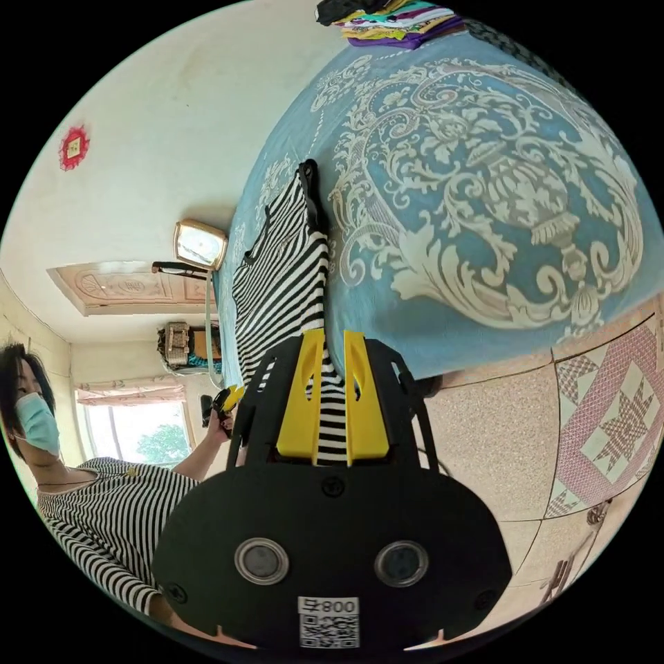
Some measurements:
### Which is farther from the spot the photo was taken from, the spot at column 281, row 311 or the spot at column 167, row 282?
the spot at column 167, row 282

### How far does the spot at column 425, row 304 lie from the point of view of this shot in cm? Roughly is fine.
12 cm

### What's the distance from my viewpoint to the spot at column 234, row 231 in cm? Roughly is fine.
72 cm

